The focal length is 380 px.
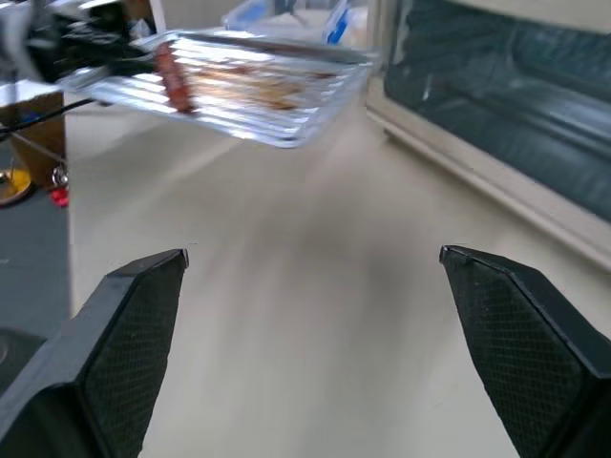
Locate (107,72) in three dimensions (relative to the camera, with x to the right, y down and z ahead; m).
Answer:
(-0.164, -0.132, 0.316)

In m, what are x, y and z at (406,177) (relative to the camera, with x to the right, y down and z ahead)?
(0.098, -0.047, 0.350)

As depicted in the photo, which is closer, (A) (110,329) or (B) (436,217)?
(A) (110,329)

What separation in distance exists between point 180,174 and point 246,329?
19.7cm

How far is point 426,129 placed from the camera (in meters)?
0.321

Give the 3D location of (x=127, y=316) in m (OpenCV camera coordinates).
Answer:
(-0.031, 0.016, 0.067)

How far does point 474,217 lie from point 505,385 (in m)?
0.253

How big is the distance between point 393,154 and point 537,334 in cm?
33.2

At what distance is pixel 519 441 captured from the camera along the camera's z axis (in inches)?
2.72

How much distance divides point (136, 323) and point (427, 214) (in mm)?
276

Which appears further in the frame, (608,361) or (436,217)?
(436,217)

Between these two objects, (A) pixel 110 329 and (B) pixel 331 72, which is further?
(B) pixel 331 72

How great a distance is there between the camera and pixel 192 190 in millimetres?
352

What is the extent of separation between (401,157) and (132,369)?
0.347 m

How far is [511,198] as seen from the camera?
0.914 ft

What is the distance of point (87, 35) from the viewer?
30.4 centimetres

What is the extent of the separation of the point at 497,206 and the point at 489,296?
26.0 cm

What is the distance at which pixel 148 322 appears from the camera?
75 mm

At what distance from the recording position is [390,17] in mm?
313

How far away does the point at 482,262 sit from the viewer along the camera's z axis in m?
0.084

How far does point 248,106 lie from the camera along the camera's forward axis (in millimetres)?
263
